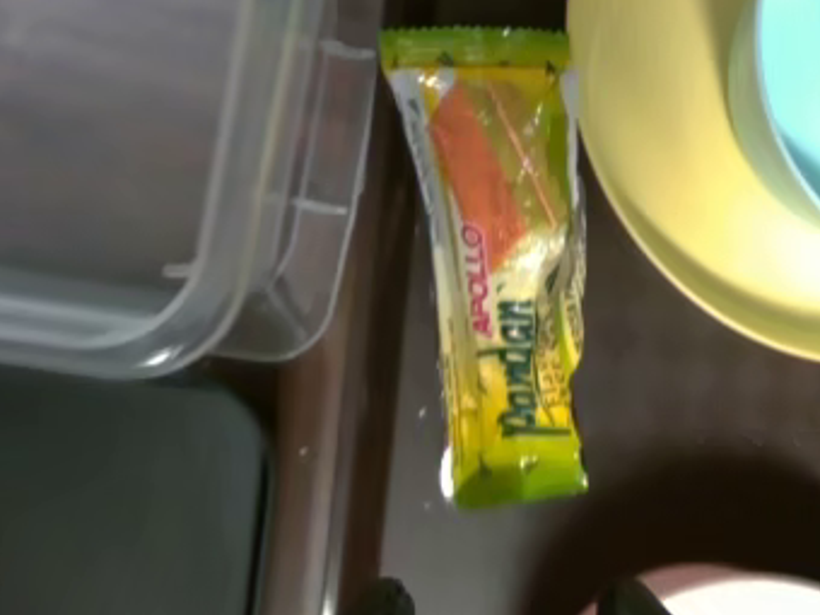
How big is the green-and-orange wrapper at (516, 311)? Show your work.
Physical size ≈ 13.2 cm
Edge pixels: (472, 31), (546, 498)
Size in pixels = √((546 − 472)² + (498 − 31)²) = 473 px
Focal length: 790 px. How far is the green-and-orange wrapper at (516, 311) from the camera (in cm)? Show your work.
Distance = focal length × physical size ÷ size in pixels = 790 × 13.2 ÷ 473 = 22.0 cm
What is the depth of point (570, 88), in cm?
21.1
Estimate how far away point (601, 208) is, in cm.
23.7
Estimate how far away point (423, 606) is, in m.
0.24
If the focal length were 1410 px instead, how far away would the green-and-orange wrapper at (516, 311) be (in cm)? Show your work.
Distance = focal length × physical size ÷ size in pixels = 1410 × 13.2 ÷ 473 = 39.3 cm
